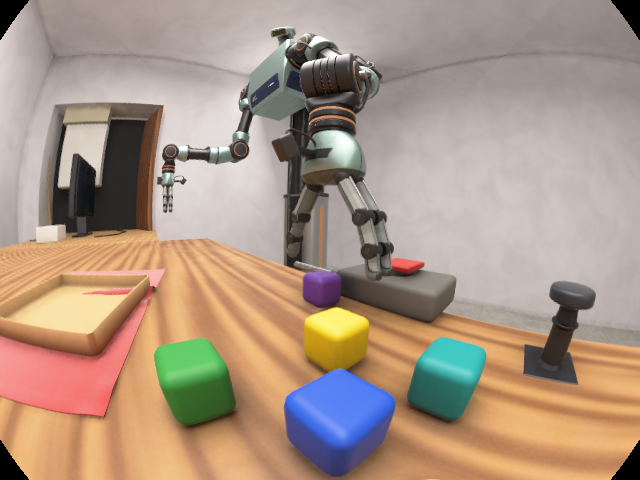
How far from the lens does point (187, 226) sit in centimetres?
233.7

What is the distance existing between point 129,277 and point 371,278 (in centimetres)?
35.4

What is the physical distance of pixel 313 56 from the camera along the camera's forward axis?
1.876 ft

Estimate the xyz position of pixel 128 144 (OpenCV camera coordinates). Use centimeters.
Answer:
(-241.3, -120.3, 196.2)

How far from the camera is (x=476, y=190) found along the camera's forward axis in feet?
6.53

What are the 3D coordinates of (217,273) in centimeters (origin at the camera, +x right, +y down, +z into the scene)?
(-20.6, 6.7, 42.1)

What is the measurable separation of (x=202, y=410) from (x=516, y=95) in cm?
303.7

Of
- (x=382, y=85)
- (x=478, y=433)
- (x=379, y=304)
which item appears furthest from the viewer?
(x=382, y=85)

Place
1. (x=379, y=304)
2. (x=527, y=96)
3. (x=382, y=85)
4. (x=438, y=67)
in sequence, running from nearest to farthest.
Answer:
(x=379, y=304) → (x=527, y=96) → (x=438, y=67) → (x=382, y=85)

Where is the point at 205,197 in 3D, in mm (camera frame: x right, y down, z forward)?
(-1369, -508, 2451)

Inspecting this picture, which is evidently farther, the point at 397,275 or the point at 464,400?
the point at 397,275

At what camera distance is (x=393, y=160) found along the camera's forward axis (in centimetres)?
273.4

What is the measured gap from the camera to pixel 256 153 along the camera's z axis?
2.84m

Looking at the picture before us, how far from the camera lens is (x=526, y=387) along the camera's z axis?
93 millimetres

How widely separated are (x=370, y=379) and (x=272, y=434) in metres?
0.08

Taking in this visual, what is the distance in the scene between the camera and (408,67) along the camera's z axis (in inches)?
86.51

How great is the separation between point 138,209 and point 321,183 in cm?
288.3

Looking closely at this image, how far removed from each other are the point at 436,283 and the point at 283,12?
2.56 m

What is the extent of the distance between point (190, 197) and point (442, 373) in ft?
9.15

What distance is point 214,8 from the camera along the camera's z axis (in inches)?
45.79

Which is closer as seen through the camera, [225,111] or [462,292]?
[462,292]

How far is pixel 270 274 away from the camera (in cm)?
43.8
